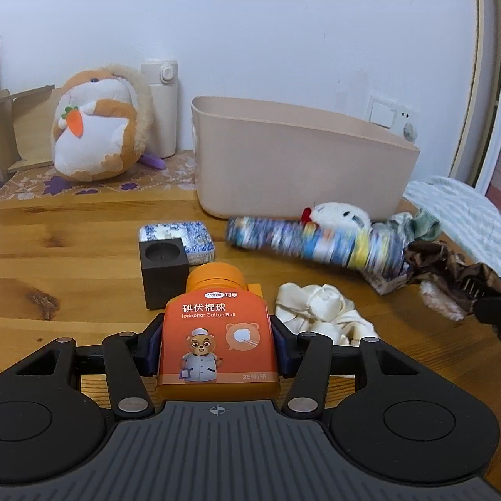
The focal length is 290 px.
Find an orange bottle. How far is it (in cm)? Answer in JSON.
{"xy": [217, 348], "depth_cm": 11.0}
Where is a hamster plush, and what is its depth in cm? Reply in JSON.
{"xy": [104, 110], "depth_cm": 32.5}
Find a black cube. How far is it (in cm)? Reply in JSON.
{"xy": [164, 259], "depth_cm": 19.8}
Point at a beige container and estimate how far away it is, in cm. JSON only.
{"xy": [267, 159], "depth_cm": 27.0}
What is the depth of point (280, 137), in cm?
25.3
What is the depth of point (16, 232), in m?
0.28
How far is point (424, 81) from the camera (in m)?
0.48
